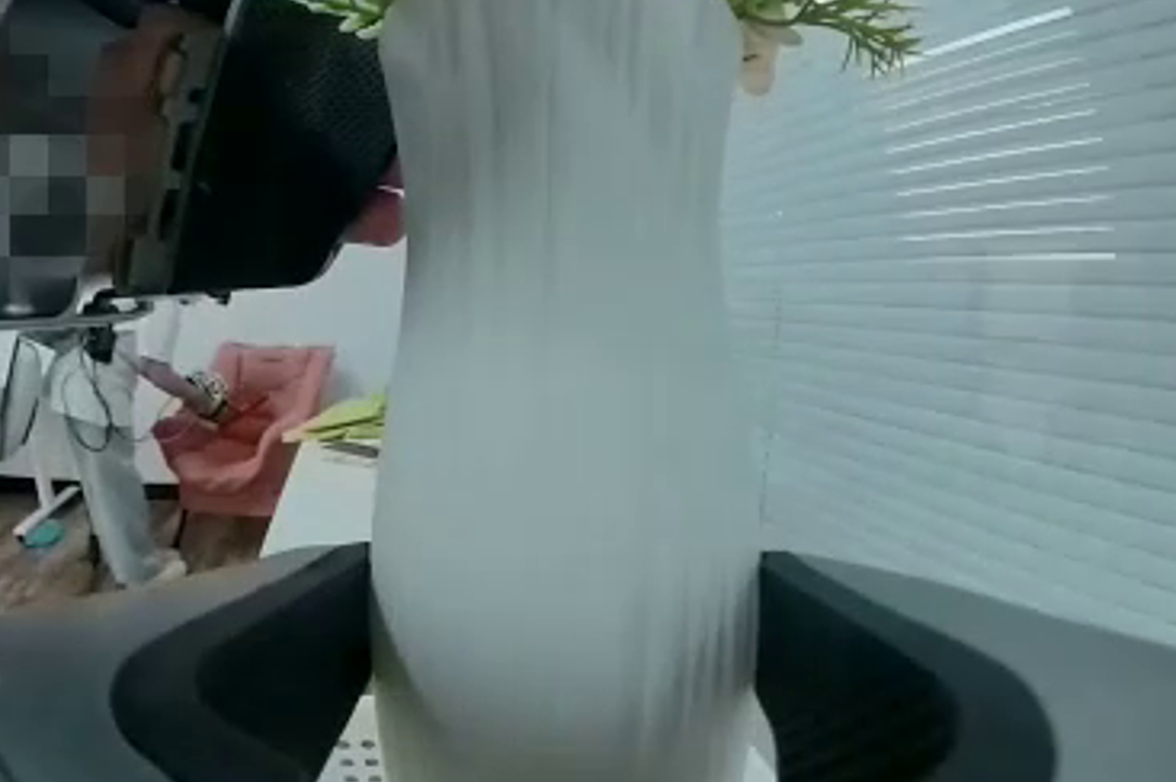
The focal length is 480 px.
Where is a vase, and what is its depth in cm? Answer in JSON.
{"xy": [565, 543], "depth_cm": 6.3}
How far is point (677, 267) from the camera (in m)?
0.07
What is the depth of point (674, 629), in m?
0.06
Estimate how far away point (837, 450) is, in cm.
47.4
